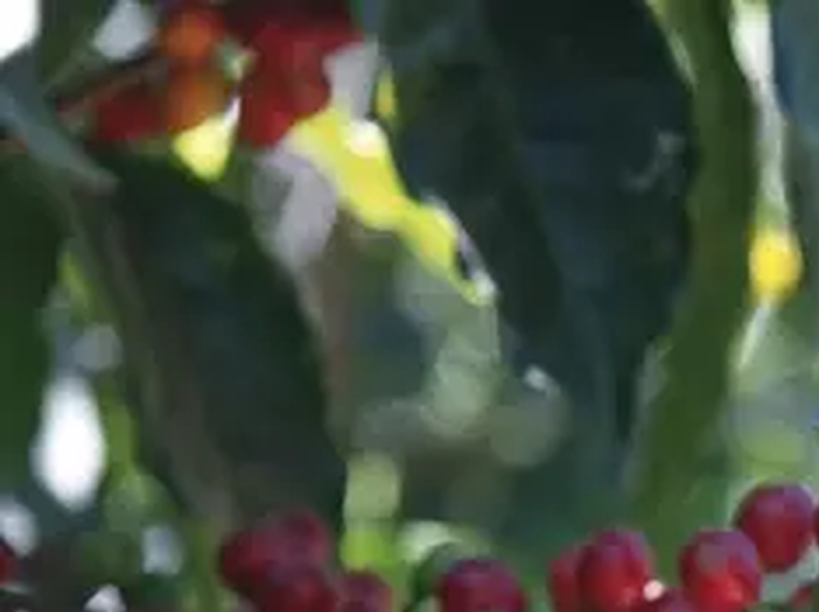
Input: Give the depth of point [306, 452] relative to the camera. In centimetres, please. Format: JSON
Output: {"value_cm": 67.8}
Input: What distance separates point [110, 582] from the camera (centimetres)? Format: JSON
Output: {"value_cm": 61.4}
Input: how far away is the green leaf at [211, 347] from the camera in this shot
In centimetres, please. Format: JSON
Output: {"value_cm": 67.9}
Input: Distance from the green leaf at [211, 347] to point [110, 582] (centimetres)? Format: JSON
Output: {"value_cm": 7.8}
